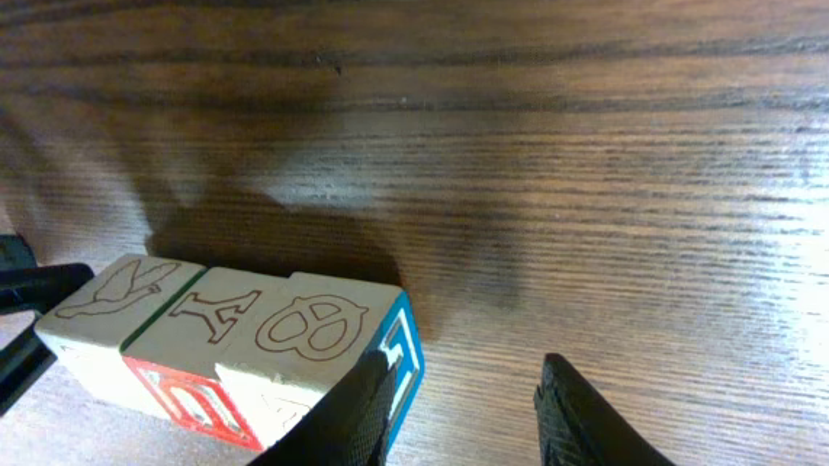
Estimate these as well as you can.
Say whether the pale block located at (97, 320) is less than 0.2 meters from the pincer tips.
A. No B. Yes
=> B
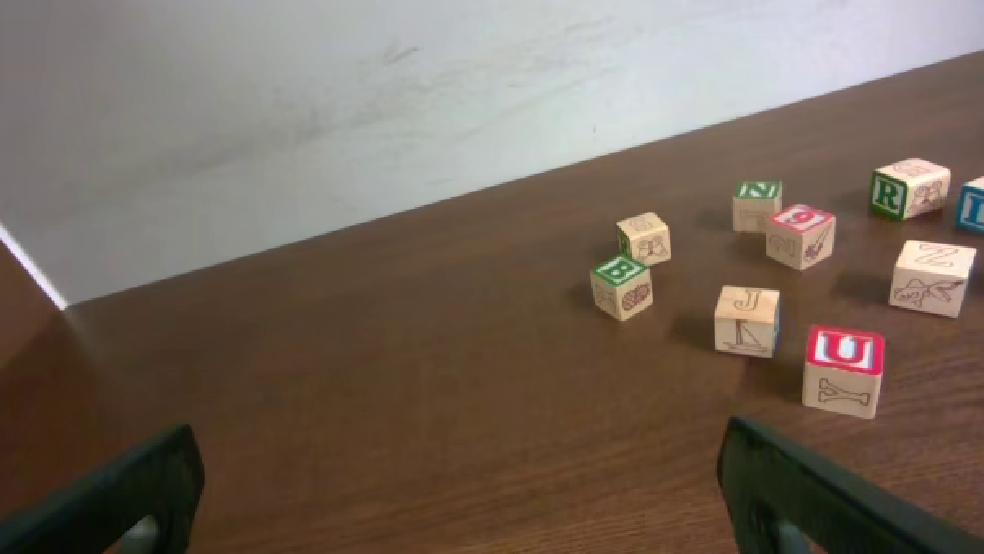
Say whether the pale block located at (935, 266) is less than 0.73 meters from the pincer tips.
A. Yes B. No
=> A
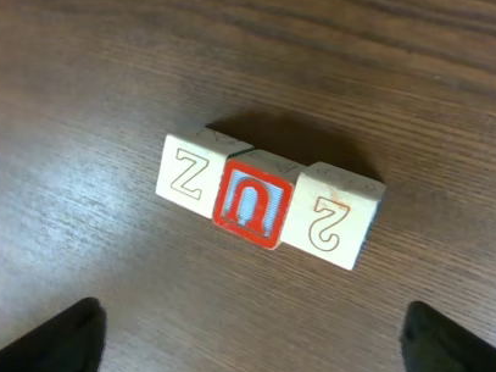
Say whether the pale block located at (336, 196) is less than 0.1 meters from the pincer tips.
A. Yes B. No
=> A
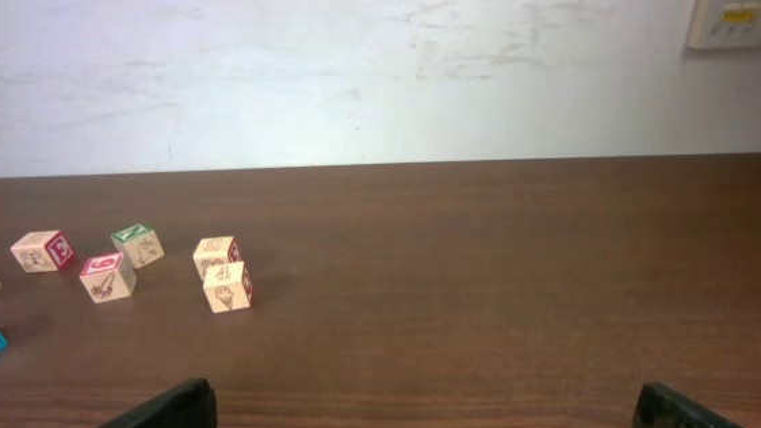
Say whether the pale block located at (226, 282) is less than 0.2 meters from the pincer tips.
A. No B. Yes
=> A
